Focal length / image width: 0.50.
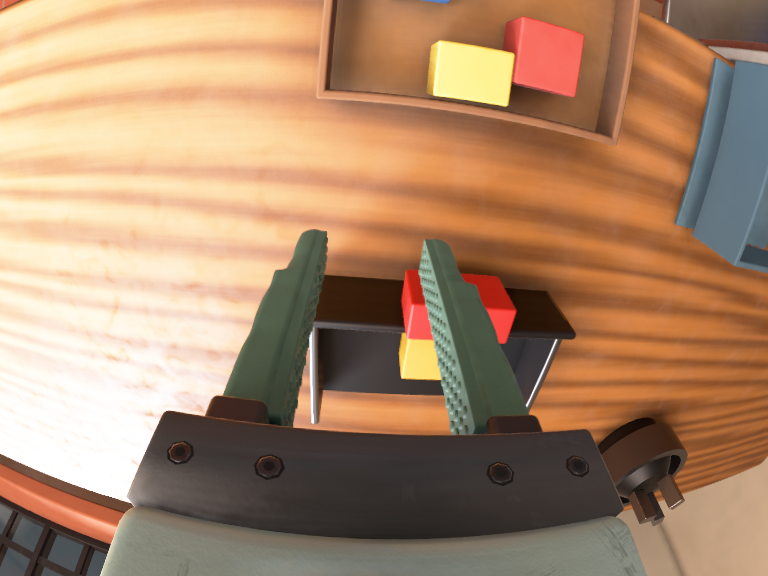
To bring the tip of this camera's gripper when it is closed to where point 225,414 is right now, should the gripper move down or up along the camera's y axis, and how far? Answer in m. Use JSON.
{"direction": "down", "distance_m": 0.041}

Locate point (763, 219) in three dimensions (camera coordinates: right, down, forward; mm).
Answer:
(464, -84, 307)

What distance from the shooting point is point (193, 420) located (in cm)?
5.9

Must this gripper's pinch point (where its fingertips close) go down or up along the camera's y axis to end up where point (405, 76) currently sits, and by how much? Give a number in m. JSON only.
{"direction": "up", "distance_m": 0.136}

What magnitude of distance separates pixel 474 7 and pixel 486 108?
82mm

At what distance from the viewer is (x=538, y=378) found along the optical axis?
0.34m

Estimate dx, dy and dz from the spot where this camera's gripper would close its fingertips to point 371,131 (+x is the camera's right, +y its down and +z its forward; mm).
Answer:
(-5, -103, 110)

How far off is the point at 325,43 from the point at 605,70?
218 millimetres

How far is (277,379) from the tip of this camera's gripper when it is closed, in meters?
0.09

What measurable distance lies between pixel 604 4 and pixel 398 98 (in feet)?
0.64

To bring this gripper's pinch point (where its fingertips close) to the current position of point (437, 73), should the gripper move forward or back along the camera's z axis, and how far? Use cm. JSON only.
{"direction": "forward", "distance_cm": 5.2}

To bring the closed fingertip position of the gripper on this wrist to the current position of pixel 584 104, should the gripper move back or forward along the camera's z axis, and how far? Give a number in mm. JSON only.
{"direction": "forward", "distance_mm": 89}

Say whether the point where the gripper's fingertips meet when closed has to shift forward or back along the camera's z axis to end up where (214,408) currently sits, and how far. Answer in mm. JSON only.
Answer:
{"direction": "back", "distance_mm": 97}

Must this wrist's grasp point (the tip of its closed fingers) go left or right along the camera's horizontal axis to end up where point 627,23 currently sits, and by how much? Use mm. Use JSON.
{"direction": "right", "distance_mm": 183}

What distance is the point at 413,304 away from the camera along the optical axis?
0.25 metres

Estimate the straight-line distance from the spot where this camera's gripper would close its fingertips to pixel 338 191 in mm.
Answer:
150

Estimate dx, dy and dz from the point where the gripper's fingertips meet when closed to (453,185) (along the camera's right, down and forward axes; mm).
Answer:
(60, -67, 133)

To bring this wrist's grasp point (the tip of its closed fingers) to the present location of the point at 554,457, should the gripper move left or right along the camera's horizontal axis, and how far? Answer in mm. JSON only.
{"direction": "right", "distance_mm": 34}

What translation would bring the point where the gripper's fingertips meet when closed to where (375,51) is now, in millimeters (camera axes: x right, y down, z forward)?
(-2, -151, 72)

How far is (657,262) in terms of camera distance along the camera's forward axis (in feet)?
1.12
